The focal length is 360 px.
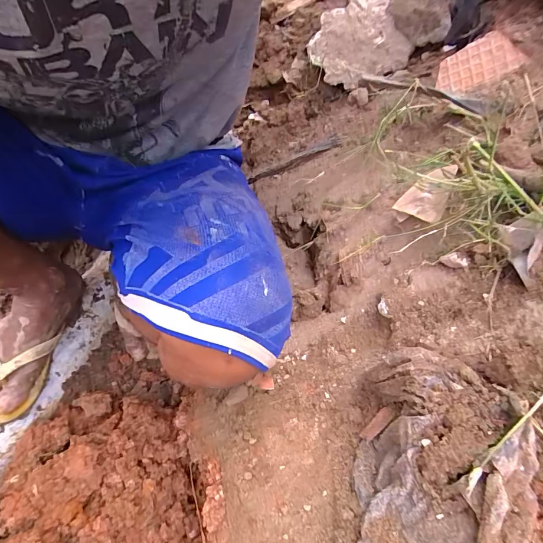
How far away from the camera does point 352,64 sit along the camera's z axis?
1.697ft

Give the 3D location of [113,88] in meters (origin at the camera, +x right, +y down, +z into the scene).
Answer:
(-0.122, -0.140, 0.274)

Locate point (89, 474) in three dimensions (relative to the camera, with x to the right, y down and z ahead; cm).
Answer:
(-20.0, 22.3, 38.3)

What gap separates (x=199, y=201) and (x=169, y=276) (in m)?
0.10

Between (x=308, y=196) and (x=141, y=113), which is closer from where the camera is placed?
(x=141, y=113)

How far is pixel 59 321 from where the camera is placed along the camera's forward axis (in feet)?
1.72

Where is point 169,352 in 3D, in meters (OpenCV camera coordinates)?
(-0.074, 0.059, 0.258)

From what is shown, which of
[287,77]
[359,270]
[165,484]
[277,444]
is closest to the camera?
[277,444]

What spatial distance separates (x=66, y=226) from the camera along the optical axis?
465 mm

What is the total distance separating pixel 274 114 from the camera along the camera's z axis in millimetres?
591

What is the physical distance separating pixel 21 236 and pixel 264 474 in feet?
1.36

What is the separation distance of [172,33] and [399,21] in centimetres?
41.9

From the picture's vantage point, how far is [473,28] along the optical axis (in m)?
0.39

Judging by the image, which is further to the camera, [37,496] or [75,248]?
[75,248]

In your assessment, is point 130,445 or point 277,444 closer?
point 277,444

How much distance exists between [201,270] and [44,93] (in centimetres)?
17.0

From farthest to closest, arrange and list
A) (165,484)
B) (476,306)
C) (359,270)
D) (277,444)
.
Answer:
(165,484)
(359,270)
(277,444)
(476,306)

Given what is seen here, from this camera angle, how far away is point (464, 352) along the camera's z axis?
28.1 cm

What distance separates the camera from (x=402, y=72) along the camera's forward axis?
513 mm

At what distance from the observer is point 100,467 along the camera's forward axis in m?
0.40

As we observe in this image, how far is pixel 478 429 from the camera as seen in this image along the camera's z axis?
229 millimetres

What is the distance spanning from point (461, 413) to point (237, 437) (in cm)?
19.3
